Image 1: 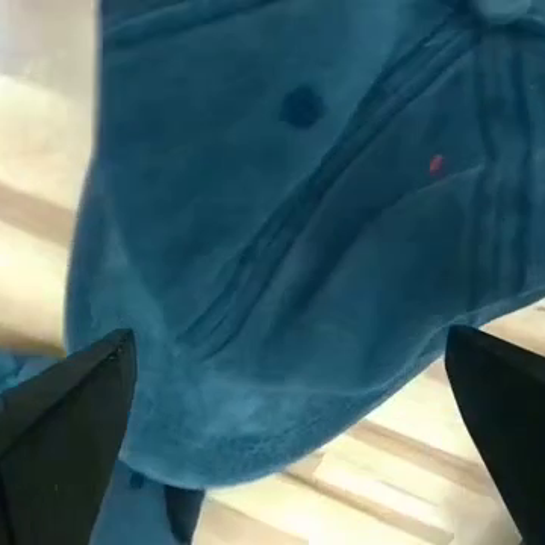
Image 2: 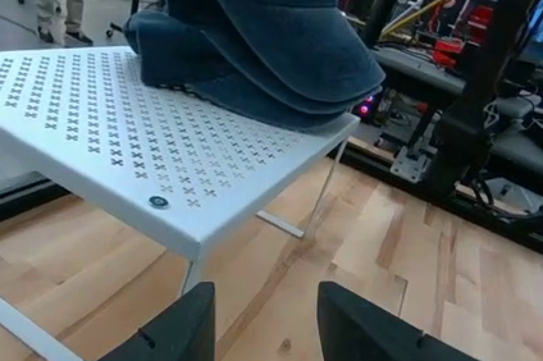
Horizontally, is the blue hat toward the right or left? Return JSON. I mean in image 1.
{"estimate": "right"}
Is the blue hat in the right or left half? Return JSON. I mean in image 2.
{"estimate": "left"}
